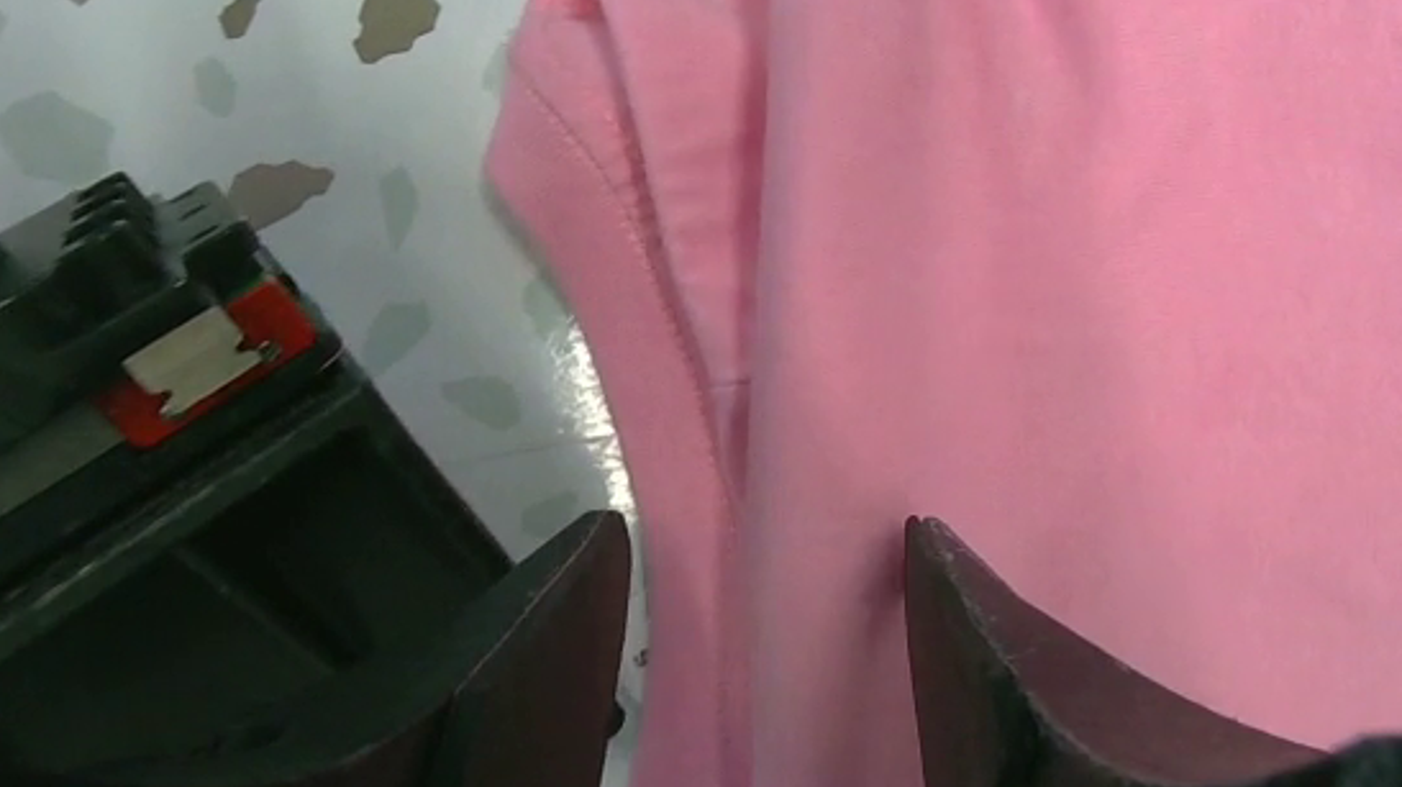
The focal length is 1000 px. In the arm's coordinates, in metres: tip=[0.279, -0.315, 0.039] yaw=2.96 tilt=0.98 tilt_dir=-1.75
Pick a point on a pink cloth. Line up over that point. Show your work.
Pink cloth: at (1146, 229)
Where the gripper would land: (763, 537)
Offset right in the image ~ 0.060 m
Offset up in the image ~ 0.050 m
Image right, in the arm's axes = (cos(yaw), sin(yaw)) = (cos(2.96), sin(2.96)) = (-0.984, 0.181)
Image up, in the arm's axes = (-sin(yaw), cos(yaw)) = (-0.181, -0.984)
Move = offset right * image right + offset up * image up = 0.060 * (-0.984, 0.181) + 0.050 * (-0.181, -0.984) = (-0.068, -0.038) m
New position = tip + move = (0.279, -0.315) + (-0.068, -0.038) = (0.211, -0.353) m
Length of the move = sqrt((-0.068)**2 + (-0.038)**2) = 0.078 m
Lined up before the move (within 0.02 m)? 0.078 >= 0.02, so no
